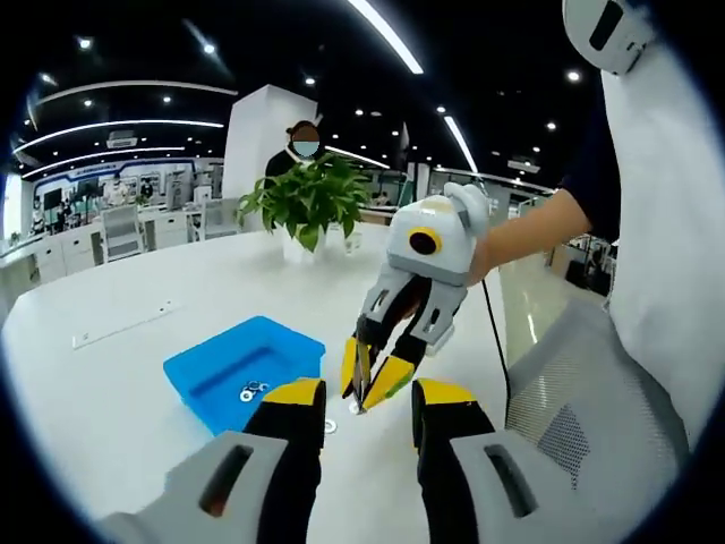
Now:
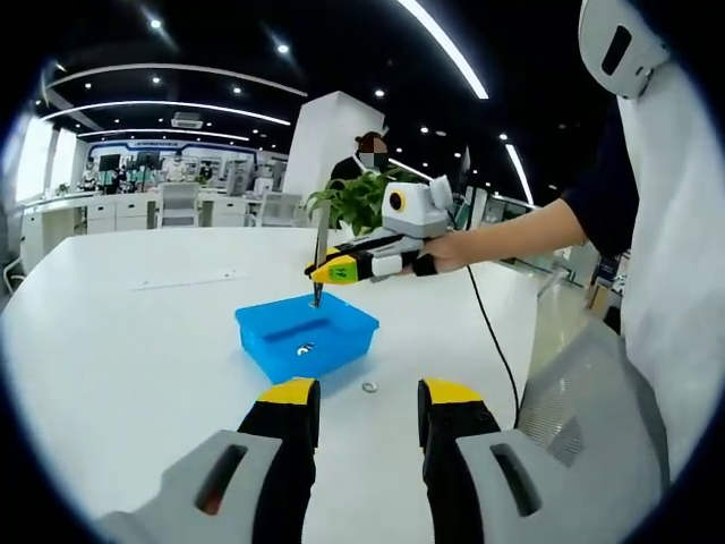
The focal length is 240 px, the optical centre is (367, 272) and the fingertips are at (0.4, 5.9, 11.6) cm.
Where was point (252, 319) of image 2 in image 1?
[182, 368]
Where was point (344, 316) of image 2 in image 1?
[288, 343]
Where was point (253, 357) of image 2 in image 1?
[194, 411]
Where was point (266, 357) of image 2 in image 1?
[205, 410]
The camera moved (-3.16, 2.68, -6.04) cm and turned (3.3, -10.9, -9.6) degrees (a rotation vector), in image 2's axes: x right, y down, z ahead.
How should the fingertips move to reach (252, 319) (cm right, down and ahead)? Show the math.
In image 1: (182, 368)
Lens distortion: too large to triangulate
Depth ≈ 29.3 cm
Right of the camera ≈ -15.6 cm
Down from the camera ≈ 6.3 cm
Offset = (right, down, depth) - fingertips = (-15.6, 6.3, 29.3) - (0.4, 5.9, 11.6) = (-16.0, 0.4, 17.7) cm
Would closing now pinch that exact spot? no
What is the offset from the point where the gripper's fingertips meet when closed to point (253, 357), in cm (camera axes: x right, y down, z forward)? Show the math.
In image 1: (194, 411)
Lens distortion: too large to triangulate
Depth ≈ 26.2 cm
Right of the camera ≈ -14.3 cm
Down from the camera ≈ 10.6 cm
Offset = (right, down, depth) - fingertips = (-14.3, 10.6, 26.2) - (0.4, 5.9, 11.6) = (-14.7, 4.7, 14.6) cm
Would closing now pinch that exact spot? no
